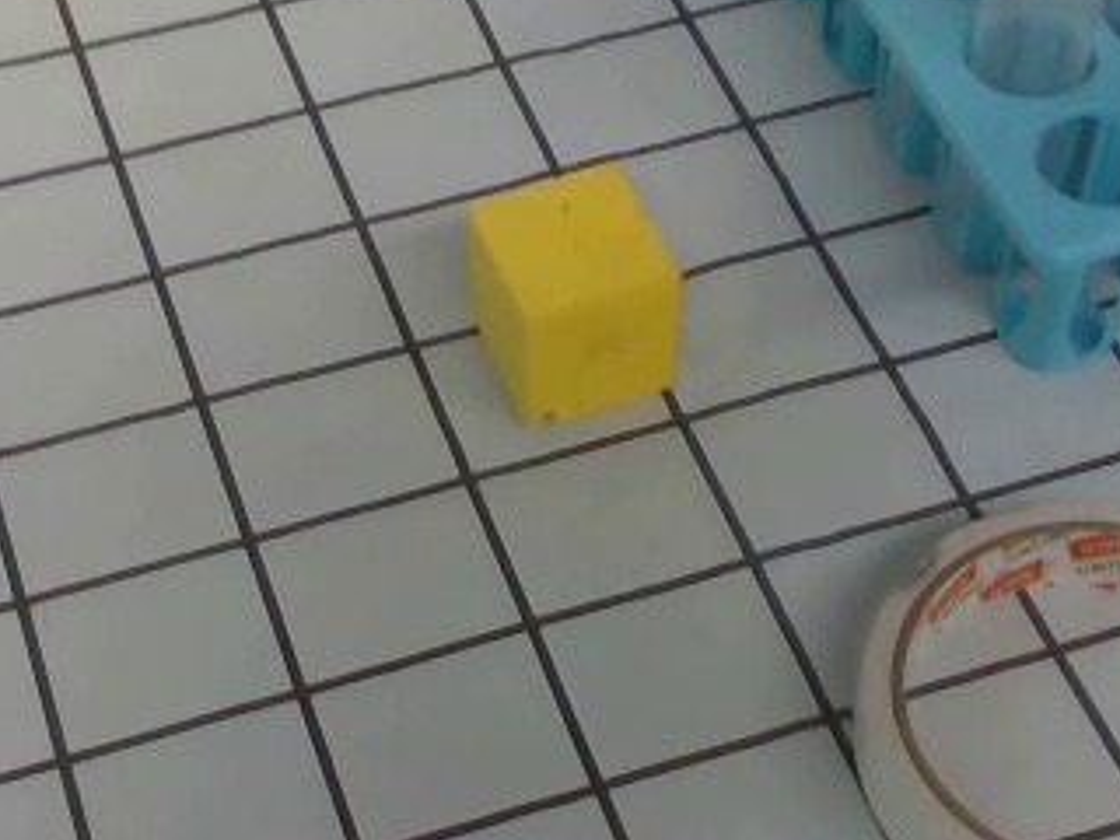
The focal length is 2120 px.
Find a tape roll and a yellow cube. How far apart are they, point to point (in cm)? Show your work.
Tape roll: at (1111, 551), depth ≈ 43.1 cm
Yellow cube: at (575, 274), depth ≈ 44.6 cm
Difference in the image plane ≈ 12.3 cm
Depth difference = 44.6 − 43.1 = 1.5 cm
Straight-line distance = √(difference in the image plane² + depth difference²) = √(12.3² + 1.5²) = 12.4 cm
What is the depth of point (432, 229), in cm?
50.7
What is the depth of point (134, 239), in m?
0.506
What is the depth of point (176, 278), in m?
0.499
